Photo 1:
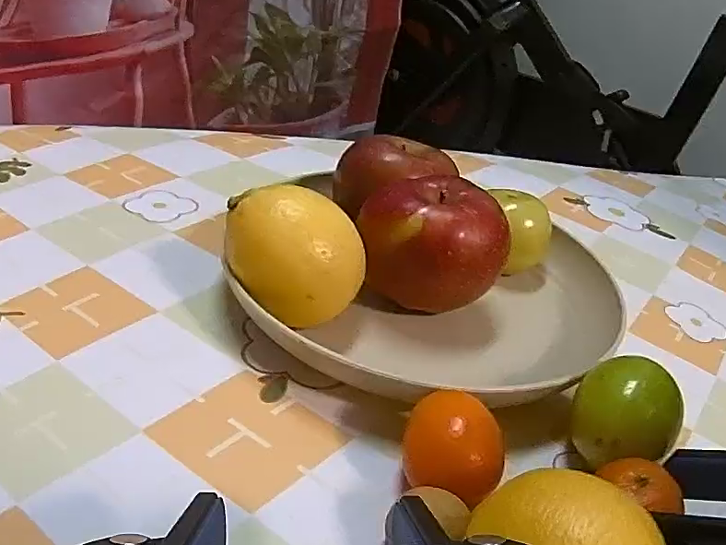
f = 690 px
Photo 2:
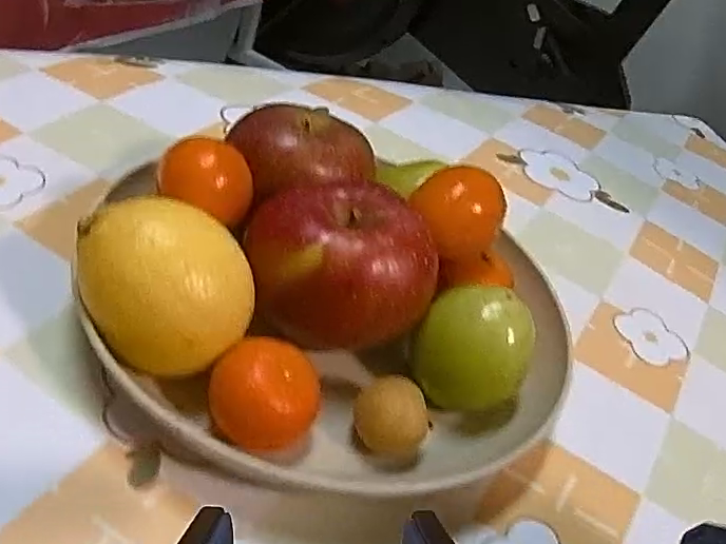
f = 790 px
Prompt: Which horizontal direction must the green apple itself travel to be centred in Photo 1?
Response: Left.

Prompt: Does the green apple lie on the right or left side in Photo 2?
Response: Right.

